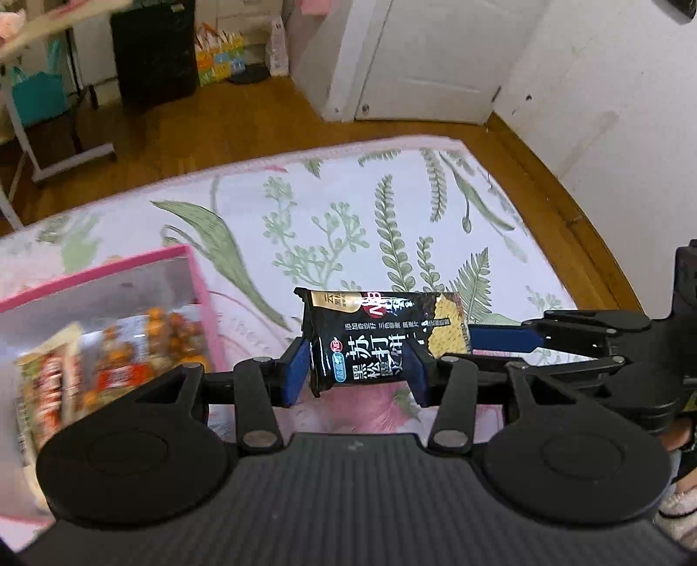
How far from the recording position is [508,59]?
4.152 feet

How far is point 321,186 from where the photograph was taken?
460 mm

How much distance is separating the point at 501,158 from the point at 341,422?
65.03 inches

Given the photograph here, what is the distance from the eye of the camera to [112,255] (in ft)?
1.08

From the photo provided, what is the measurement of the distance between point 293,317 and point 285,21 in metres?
1.62

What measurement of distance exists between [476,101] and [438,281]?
151.5 cm

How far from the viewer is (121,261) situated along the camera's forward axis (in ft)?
0.74

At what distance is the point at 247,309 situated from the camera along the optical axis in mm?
340

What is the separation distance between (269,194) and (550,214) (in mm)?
1472

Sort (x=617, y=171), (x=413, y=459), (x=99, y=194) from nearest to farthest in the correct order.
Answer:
1. (x=413, y=459)
2. (x=99, y=194)
3. (x=617, y=171)

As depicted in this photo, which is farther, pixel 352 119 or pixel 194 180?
pixel 352 119

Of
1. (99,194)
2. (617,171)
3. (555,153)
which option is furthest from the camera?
(555,153)

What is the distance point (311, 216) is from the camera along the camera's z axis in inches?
16.61

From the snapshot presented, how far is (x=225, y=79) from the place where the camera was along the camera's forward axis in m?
1.34

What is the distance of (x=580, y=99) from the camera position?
3.593ft

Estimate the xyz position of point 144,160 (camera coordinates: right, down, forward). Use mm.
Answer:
(-763, -402, 969)

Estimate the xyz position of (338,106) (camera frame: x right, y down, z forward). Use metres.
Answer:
(-0.060, -0.683, 1.243)

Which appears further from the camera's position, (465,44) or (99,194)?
(465,44)

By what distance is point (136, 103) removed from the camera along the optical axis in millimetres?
1063

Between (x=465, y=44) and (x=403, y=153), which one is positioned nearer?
(x=403, y=153)

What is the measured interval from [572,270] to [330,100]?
128.3cm

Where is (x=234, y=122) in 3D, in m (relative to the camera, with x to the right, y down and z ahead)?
(-0.485, -0.604, 1.175)

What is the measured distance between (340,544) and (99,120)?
5.500 feet
